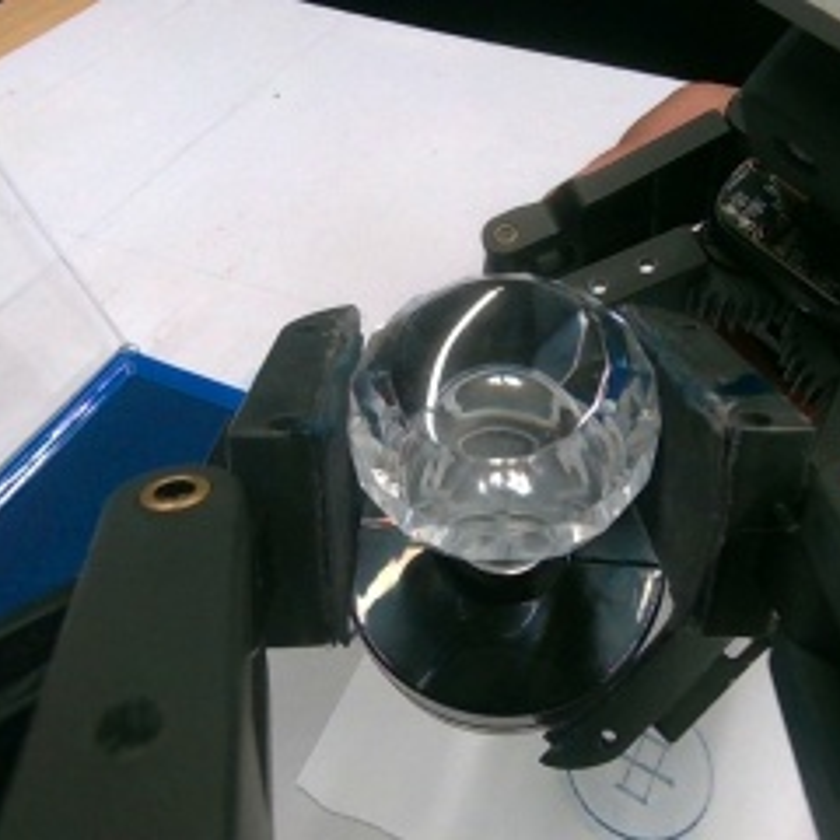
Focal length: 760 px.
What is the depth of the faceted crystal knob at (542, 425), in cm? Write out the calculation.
Real span ≈ 3.6 cm
Endpoints: (351, 425), (656, 425)
Apparent span = 656 − 351 = 305 px
Distance = focal length × real span / apparent span = 760 × 3.6 / 305 = 9.0 cm
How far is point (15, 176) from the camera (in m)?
0.36
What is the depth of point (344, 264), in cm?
33.6
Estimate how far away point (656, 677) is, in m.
0.11
